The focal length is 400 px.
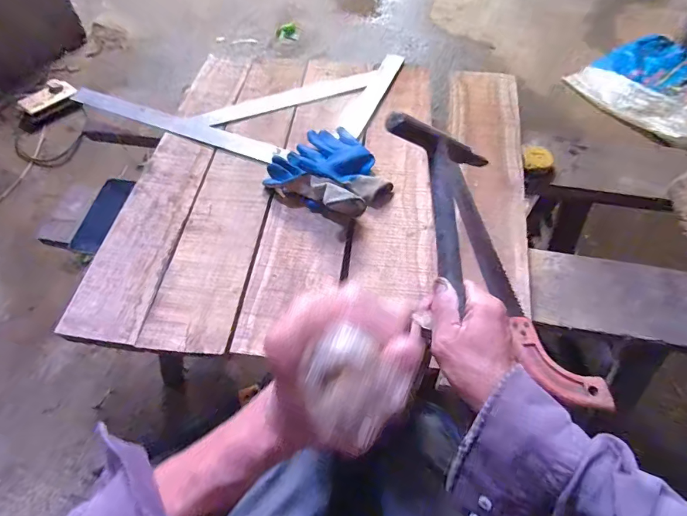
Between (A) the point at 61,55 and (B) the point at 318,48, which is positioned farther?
(B) the point at 318,48

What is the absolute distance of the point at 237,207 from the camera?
26.62 inches

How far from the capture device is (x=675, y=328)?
593 mm

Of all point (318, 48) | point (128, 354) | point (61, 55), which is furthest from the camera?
point (318, 48)

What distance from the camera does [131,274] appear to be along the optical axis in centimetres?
60.5

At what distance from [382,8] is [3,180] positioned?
1857mm

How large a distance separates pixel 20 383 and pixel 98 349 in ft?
0.643

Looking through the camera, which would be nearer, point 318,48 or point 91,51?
point 91,51

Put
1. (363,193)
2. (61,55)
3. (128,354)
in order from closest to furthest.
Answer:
(363,193), (128,354), (61,55)

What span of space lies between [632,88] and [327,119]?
1453 mm

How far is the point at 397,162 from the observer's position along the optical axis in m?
0.732

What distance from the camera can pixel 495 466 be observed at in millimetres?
324

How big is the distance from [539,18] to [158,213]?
6.846 ft

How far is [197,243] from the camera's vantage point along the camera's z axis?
0.635m

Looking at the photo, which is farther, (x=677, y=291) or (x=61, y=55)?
(x=61, y=55)

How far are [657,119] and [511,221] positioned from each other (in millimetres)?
1294

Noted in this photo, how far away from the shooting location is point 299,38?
197.0 cm

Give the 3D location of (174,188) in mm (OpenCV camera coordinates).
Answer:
(-296, -121, 694)

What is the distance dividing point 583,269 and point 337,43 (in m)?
1.710

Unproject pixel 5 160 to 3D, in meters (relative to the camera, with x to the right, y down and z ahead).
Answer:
(-1.167, -0.336, 1.349)

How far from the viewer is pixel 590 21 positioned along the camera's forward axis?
1.883m

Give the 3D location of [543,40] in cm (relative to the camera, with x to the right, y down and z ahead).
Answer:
(90.9, -98.8, 186.5)

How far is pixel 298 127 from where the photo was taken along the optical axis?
783 mm
